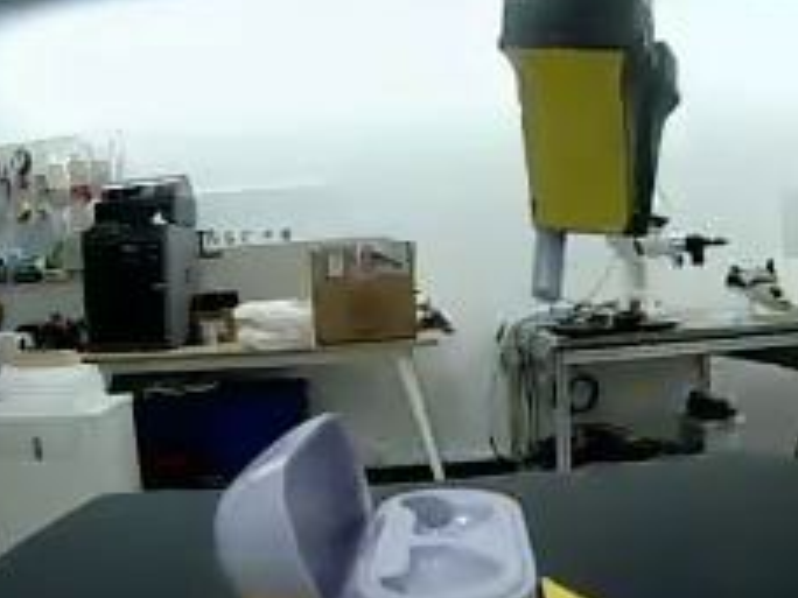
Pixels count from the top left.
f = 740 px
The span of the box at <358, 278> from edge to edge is 34 cm.
